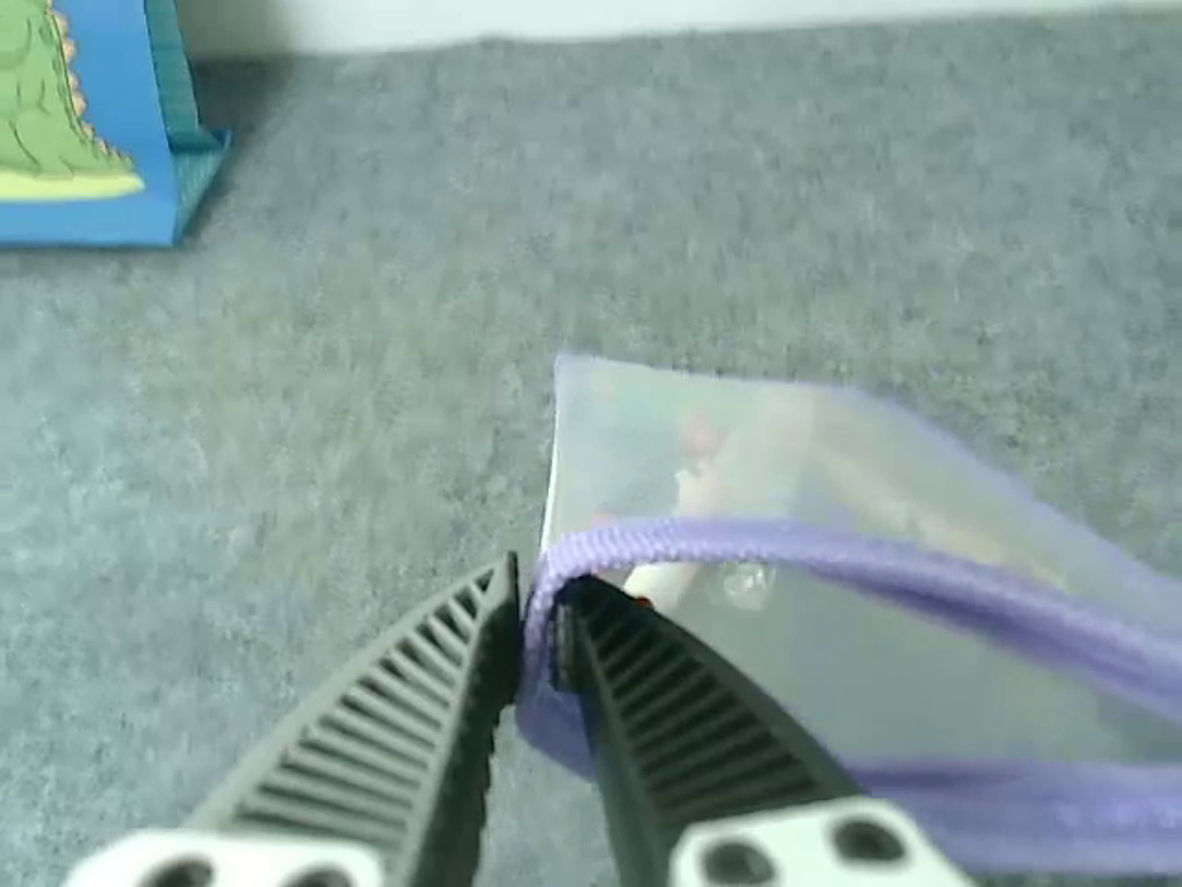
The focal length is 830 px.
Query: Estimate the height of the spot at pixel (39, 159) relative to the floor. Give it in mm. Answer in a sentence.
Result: It's 38 millimeters up.
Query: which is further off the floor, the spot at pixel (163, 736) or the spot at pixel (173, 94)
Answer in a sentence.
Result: The spot at pixel (173, 94) is higher.
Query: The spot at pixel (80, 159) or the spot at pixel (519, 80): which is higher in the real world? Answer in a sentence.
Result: It's the spot at pixel (80, 159).
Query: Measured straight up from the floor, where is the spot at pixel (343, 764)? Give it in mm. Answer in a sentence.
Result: It's 179 millimeters up.
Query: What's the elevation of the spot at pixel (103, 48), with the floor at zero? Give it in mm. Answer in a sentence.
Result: Its height is 72 millimeters.
